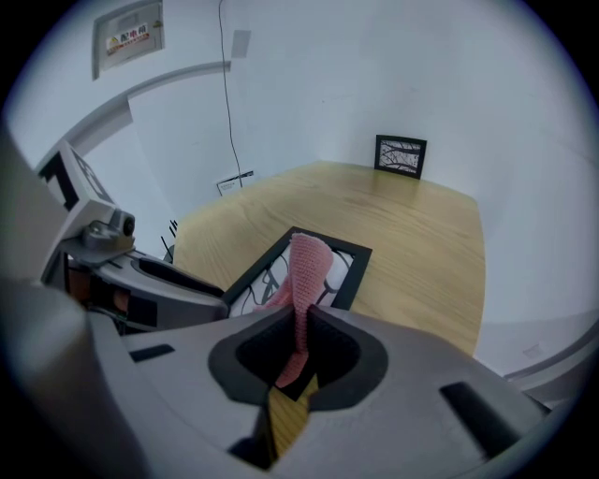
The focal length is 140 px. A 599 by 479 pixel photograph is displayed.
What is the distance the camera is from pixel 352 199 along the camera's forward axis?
0.266 m

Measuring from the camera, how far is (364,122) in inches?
13.65

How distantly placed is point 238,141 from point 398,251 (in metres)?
1.077

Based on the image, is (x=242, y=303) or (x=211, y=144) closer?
(x=242, y=303)

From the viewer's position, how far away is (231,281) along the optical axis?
158 mm

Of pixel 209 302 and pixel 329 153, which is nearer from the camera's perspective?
pixel 209 302

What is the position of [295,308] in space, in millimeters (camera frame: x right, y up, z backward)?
(-4, -55, -101)

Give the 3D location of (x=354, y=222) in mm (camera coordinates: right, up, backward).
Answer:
(84, 22, -212)

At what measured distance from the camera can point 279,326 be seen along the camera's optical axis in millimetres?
78

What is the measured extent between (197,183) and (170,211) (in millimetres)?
266

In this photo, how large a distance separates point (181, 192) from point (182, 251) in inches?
32.24

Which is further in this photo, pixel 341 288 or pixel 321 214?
pixel 321 214

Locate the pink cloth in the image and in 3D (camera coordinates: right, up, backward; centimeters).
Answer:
[306,267], at (0.5, -2.5, -11.2)

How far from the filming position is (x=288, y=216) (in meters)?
0.250

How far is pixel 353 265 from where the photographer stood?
0.464 feet

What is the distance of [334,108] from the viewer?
1.274 feet

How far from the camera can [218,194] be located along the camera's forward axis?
89.9 centimetres

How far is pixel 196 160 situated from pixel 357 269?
1056 mm
